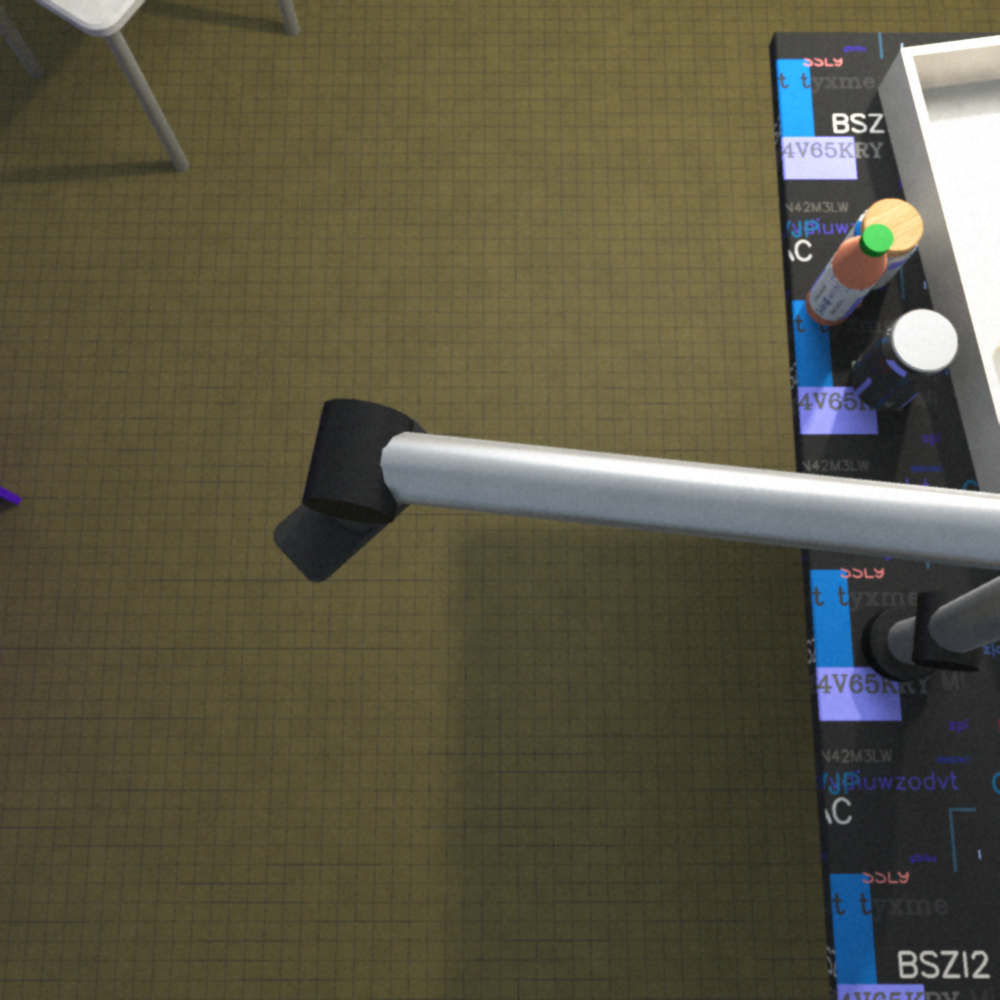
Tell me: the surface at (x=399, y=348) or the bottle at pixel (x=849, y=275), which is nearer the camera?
bottle at pixel (x=849, y=275)

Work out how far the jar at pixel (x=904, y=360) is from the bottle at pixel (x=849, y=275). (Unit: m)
0.10

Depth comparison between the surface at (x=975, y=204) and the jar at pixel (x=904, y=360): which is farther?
surface at (x=975, y=204)

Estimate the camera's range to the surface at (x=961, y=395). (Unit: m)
1.18

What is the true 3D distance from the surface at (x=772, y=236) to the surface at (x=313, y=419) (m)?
0.99

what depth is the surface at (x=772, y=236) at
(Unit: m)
2.18

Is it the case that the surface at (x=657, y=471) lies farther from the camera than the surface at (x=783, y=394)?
no

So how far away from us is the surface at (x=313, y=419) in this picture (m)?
2.09

